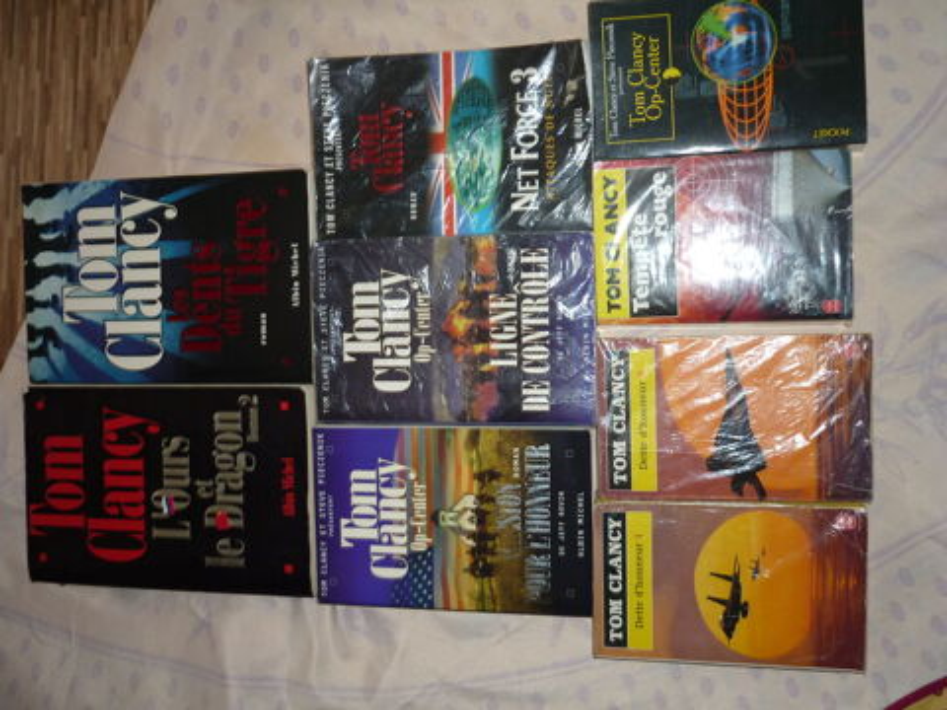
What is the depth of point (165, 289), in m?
0.687
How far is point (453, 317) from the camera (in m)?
0.657
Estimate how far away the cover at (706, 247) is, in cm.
62.4
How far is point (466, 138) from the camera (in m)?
0.652
